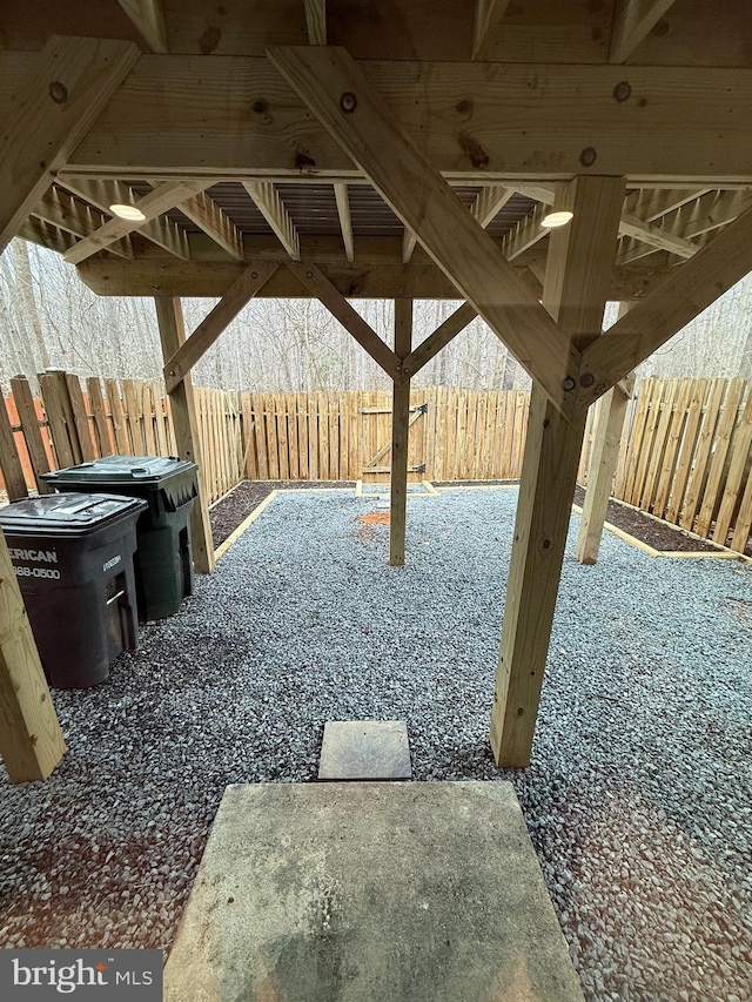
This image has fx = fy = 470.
the wooden ceiling beam at [288, 286] distance from lens (metres): 3.4
the black wheeled trash bin at [152, 524] long side (metres): 1.0
the trash bin lid at [123, 470] maximum length (metres): 0.9
camera-to-trash bin lid at [123, 470] distance (metres): 2.8
sensor-to-black wheeled trash bin at [152, 524] distance (metres): 2.8
the diagonal wooden brace at [429, 212] major axis length (metres): 1.4
breadth of the wooden ceiling beam at [288, 286] (metres): 0.3
estimated depth of the diagonal wooden brace at [429, 212] (metres): 1.5
